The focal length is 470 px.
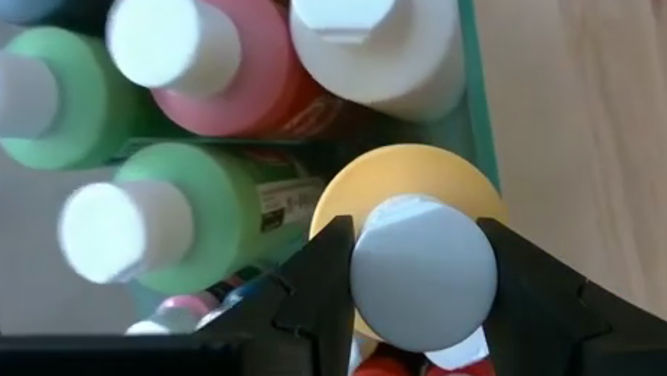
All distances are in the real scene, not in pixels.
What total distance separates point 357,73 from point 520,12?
161 millimetres

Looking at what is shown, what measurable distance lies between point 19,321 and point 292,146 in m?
1.603

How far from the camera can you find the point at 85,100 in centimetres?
15.8

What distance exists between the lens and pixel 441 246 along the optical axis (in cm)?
8.4

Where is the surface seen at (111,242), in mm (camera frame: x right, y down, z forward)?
(-55, 13, 123)

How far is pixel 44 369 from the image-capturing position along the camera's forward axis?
3.7 cm

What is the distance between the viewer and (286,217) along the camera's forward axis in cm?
17.8

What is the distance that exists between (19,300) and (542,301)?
171.8cm

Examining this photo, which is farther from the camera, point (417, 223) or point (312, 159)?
point (312, 159)

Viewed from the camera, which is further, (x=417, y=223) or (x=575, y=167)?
(x=575, y=167)

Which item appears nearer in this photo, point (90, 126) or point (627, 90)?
point (90, 126)

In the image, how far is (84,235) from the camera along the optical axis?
0.408 ft

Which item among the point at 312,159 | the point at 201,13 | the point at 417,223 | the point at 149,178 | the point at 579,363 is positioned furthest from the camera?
the point at 312,159

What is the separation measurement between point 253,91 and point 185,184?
0.034 meters

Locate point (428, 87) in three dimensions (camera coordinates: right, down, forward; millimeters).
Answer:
(29, -31, 141)

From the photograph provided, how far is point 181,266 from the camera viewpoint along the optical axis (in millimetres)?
148

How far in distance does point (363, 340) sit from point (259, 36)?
0.391ft

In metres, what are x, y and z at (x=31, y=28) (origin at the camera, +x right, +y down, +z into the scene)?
(-0.106, -0.057, 0.171)

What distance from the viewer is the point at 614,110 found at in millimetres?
231

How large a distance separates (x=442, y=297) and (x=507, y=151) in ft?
0.610

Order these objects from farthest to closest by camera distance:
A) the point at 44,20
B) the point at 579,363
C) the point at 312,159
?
the point at 312,159 > the point at 44,20 > the point at 579,363

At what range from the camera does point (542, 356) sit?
6.9cm

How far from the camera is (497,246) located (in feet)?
0.287
